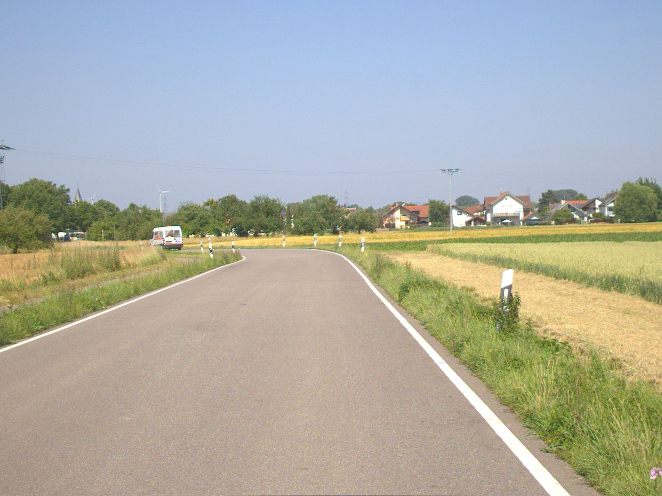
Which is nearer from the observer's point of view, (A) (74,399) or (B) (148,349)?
(A) (74,399)

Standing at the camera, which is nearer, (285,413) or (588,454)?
(588,454)

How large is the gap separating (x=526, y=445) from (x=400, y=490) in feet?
6.67

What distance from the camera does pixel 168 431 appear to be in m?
10.4

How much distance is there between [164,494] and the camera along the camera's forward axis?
315 inches

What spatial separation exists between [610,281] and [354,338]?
76.6 ft

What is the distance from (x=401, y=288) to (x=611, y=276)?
1077 cm

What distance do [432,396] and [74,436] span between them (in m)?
3.62

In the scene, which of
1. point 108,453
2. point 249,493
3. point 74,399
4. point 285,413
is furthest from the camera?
point 74,399

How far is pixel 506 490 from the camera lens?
823 centimetres

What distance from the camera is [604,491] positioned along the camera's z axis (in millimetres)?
8118

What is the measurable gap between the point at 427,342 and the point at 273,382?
5.26 m

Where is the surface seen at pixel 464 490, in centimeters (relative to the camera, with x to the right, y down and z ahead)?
(77, 140, 821)

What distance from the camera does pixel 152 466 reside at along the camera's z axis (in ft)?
29.4

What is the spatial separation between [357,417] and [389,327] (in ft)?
31.2

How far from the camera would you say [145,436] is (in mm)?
10301

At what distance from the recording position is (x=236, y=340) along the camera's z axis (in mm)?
18762

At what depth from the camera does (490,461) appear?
361 inches

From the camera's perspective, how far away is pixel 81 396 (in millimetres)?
13016

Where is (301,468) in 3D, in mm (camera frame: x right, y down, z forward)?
(-183, 1381, 8940)

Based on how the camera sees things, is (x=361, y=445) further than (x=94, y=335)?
No

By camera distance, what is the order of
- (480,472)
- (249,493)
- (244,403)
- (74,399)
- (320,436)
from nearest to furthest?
(249,493) → (480,472) → (320,436) → (244,403) → (74,399)

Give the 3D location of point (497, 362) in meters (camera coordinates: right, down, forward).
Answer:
(1.69, 1.16, 14.35)
